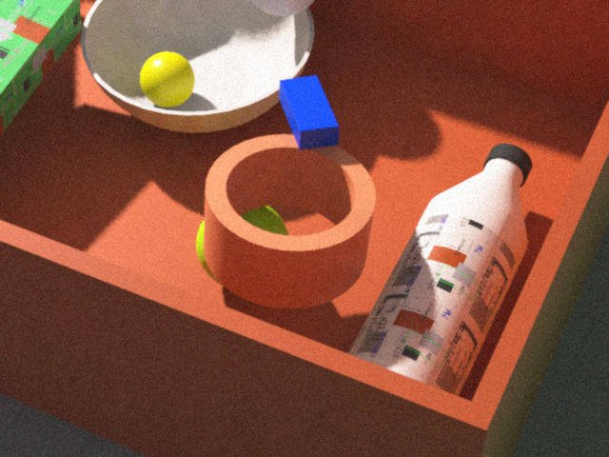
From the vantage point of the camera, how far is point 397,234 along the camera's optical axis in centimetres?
86.7

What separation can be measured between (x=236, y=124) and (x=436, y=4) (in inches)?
6.89

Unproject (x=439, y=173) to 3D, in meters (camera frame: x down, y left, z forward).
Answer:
(-0.038, -0.095, 0.901)

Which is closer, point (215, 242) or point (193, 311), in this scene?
point (193, 311)

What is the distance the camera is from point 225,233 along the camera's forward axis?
2.381 feet

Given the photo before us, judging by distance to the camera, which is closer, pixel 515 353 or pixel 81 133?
pixel 515 353

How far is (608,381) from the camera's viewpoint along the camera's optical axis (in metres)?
0.794

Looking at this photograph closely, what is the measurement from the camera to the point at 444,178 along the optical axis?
89.8 centimetres

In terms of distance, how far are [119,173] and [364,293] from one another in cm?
20.0

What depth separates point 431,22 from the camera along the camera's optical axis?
0.950 meters

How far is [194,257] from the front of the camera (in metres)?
0.856

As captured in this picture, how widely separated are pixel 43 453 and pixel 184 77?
0.961 ft

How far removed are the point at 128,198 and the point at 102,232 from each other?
0.112 feet

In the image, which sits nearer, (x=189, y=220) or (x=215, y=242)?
(x=215, y=242)

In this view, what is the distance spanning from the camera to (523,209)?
879 millimetres

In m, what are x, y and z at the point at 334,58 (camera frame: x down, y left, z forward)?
(-0.129, -0.023, 0.977)

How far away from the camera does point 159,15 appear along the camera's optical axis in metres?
0.976
